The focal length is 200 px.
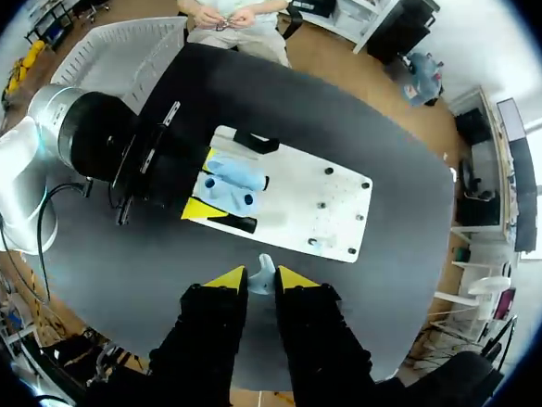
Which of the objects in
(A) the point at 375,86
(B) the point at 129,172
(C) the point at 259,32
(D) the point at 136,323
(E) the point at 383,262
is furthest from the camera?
(A) the point at 375,86

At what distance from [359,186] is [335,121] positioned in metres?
0.133

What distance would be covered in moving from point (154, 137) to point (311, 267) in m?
0.291

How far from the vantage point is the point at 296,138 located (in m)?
0.324

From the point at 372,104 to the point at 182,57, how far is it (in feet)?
4.862

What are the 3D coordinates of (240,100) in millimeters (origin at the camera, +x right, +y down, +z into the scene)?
(-54, -183, 313)

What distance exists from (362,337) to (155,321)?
419 millimetres

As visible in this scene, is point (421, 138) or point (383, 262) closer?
point (383, 262)

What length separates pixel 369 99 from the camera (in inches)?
50.03

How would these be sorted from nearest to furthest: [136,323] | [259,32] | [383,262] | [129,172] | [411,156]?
[129,172] < [136,323] < [383,262] < [411,156] < [259,32]

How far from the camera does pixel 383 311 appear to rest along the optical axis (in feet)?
1.098

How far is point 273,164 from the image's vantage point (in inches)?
12.06

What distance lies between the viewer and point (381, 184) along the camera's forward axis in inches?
13.83

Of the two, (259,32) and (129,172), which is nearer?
(129,172)

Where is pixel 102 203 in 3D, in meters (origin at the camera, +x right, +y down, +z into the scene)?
(-0.298, 0.002, 0.252)

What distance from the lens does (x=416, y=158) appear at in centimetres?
38.3

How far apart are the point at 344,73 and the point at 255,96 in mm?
1405

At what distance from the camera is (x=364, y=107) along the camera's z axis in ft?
1.190

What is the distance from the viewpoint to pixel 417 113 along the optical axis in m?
1.391

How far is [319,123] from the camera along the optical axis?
33.6 cm

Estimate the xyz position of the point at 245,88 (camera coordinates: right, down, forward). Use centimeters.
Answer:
(-4.7, -21.2, 31.6)

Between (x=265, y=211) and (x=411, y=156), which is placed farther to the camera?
(x=411, y=156)

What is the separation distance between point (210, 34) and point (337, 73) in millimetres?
1081
